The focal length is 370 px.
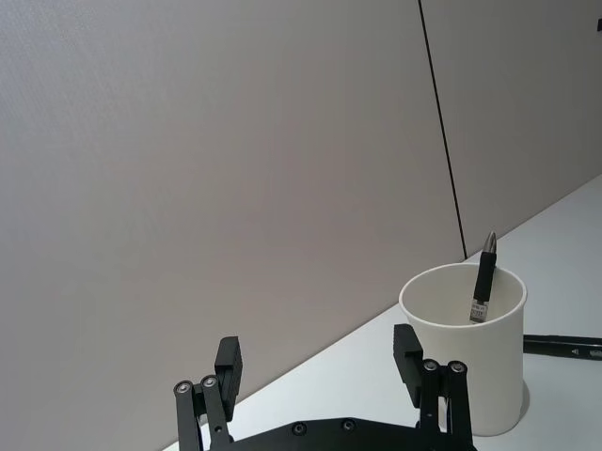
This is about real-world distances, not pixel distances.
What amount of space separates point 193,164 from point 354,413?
0.882ft

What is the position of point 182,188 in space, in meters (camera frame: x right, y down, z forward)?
(-0.109, -0.029, 0.335)

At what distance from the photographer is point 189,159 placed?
13.17 inches

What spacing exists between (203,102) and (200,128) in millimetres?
23

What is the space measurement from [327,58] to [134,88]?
0.20 m

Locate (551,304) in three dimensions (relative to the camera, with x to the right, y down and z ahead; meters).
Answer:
(0.269, 0.092, 0.397)

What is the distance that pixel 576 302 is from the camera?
0.39 m

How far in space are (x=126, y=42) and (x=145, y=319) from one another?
237 millimetres

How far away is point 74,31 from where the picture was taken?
0.924ft

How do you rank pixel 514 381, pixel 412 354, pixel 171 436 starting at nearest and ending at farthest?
1. pixel 412 354
2. pixel 514 381
3. pixel 171 436

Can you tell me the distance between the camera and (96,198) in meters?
0.30

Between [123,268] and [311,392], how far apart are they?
216 millimetres

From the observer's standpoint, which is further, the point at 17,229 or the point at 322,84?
the point at 322,84

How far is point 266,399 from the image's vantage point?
1.234 feet

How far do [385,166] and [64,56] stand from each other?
1.082 feet

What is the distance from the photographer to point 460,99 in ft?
1.60

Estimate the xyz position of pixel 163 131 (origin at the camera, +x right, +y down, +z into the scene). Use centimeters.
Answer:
(-12.1, -7.8, 32.1)

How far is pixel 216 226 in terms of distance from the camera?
0.35 m

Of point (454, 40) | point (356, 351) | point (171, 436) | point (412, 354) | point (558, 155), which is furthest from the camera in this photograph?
point (558, 155)

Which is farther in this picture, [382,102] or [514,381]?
[382,102]

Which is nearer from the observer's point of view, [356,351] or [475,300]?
[475,300]

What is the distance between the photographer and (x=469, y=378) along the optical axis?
0.26 metres

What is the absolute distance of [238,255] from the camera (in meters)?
0.37
